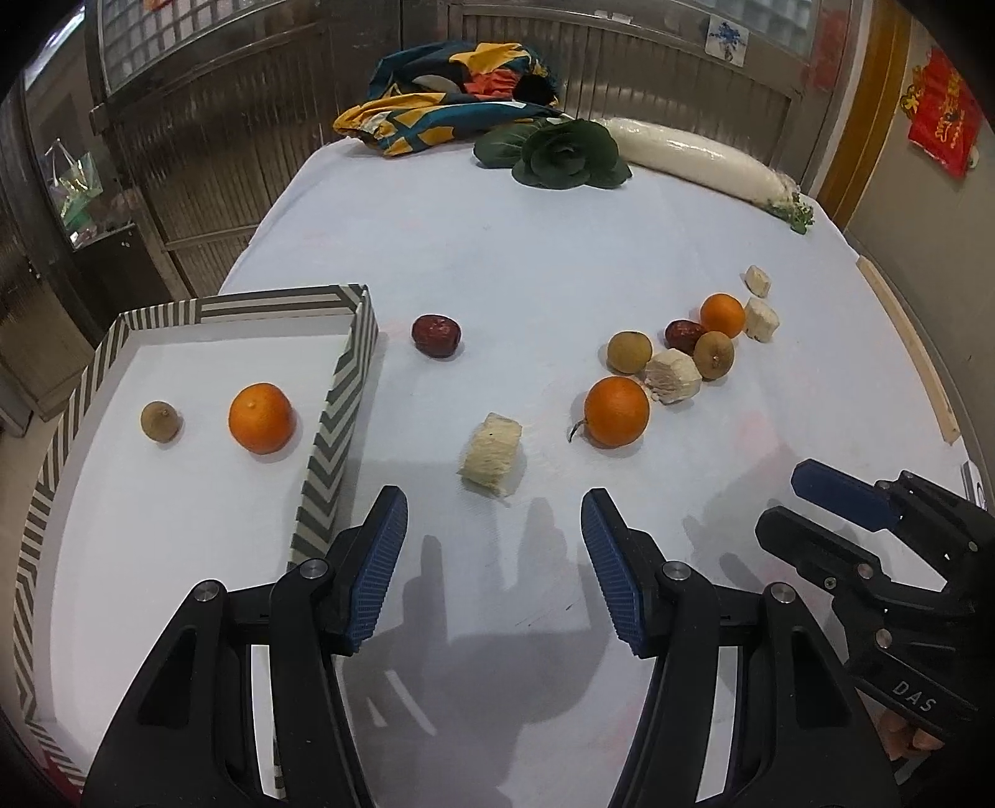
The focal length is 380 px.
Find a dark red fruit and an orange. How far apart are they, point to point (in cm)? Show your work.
Dark red fruit: pixel (437, 336), depth: about 19.8 cm
Orange: pixel (616, 412), depth: about 16.1 cm
Difference in the image plane: about 9.2 cm
Depth difference = 19.8 - 16.1 = 3.7 cm
Total distance = sqrt(difference in the image plane^2 + depth difference^2) = sqrt(9.2^2 + 3.7^2) = 9.9 cm
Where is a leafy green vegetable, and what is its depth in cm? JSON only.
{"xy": [569, 153], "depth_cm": 34.3}
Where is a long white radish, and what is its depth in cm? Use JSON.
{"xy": [697, 159], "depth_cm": 36.1}
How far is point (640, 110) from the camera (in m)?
0.48
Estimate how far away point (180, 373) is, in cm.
19.5
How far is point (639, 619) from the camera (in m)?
0.07
